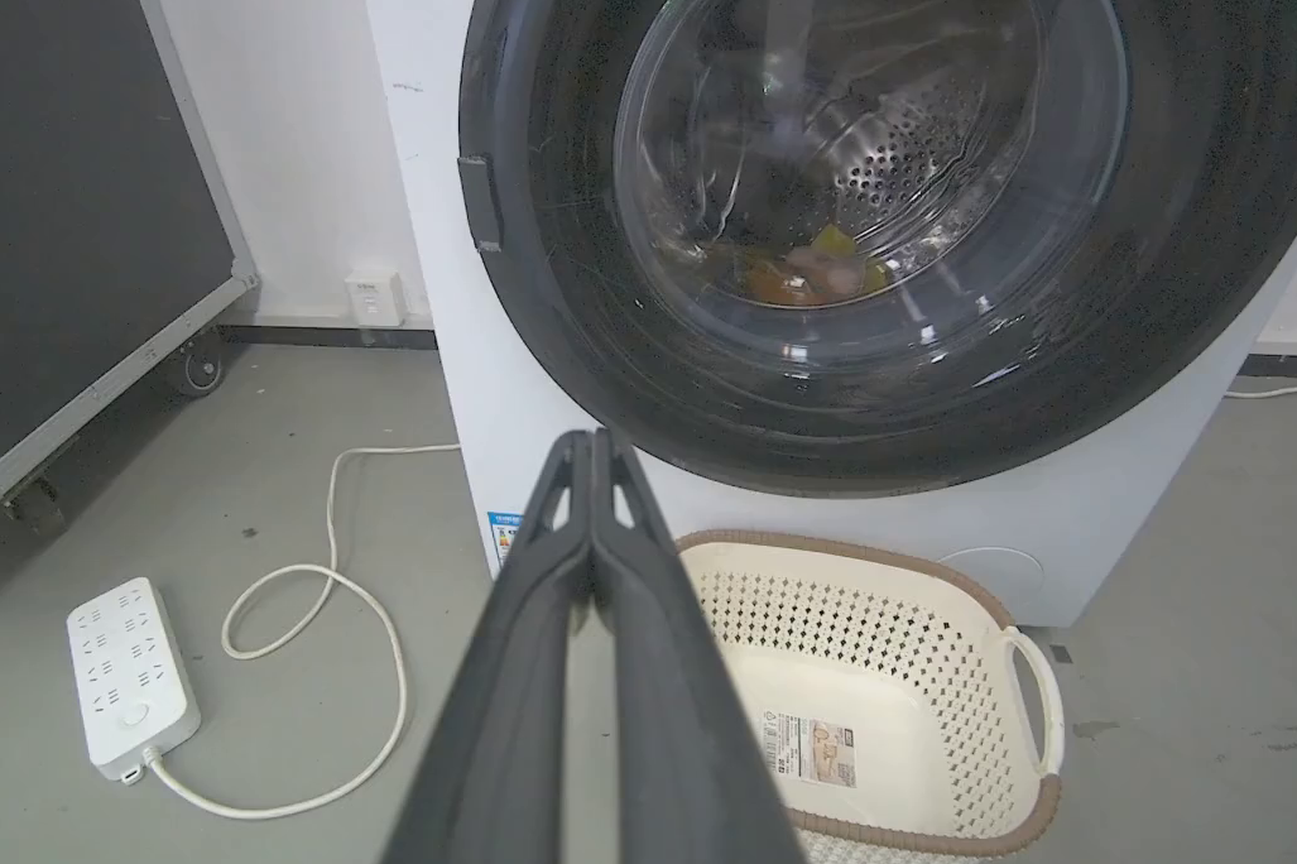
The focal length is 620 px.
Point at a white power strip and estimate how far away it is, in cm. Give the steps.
Position in the image: (135, 700)
Endpoints: (79, 698), (180, 665)
Span in the image = sqrt((180 - 79)**2 + (698 - 665)**2) = 106 px
Actual span ~ 10.7 cm
Depth = focal length * actual span / span in the image = 620 * 10.7 / 106 = 62.6 cm
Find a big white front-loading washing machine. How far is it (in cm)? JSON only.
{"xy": [865, 224], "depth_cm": 44.9}
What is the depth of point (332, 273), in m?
1.172
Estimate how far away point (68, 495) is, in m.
0.944
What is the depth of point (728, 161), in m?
0.438
